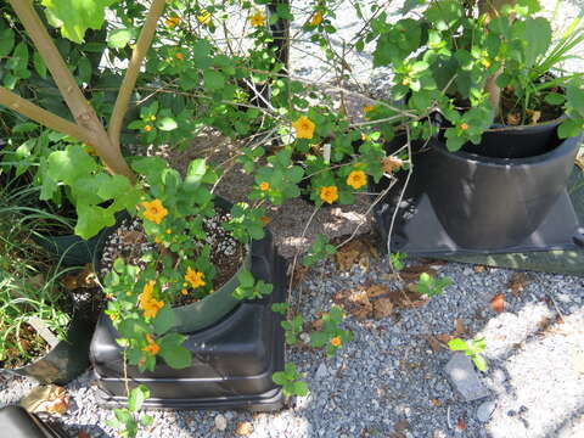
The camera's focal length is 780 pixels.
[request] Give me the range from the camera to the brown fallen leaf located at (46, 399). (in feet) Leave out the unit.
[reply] 5.1
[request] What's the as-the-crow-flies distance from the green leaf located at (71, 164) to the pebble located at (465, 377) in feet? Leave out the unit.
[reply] 2.8
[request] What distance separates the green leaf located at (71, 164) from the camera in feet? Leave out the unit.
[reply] 3.7
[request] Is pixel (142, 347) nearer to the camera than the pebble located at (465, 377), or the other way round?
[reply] pixel (142, 347)
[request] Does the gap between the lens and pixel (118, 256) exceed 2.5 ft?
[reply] yes
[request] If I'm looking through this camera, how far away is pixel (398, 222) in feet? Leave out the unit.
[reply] 5.5
